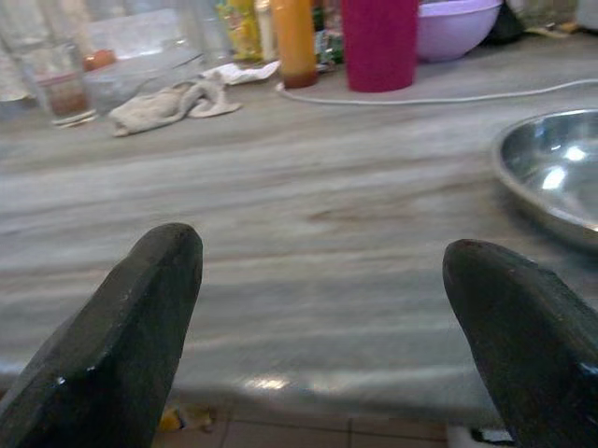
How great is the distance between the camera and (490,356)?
80mm

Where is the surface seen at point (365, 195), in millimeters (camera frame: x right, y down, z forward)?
(44, -18, 260)

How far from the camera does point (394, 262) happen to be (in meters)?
0.199

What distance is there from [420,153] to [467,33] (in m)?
0.303

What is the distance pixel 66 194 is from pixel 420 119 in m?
0.332

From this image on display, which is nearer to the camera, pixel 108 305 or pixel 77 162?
pixel 108 305

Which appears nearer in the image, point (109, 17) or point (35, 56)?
point (35, 56)

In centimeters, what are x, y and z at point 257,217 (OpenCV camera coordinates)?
(-3.0, -0.3, 25.6)

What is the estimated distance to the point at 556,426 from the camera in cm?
6.1

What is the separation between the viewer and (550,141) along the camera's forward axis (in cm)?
23.7

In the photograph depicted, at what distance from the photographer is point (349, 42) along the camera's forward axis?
0.441m

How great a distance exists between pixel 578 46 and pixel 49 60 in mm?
701

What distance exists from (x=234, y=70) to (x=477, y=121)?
432 millimetres

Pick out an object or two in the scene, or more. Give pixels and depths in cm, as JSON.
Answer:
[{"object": "bowl", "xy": [551, 168], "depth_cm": 23.0}]

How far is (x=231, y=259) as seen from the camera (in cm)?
22.0

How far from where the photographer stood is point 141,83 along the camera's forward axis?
1.663 ft

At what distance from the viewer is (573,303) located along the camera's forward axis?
0.208 ft

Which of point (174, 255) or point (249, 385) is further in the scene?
point (249, 385)
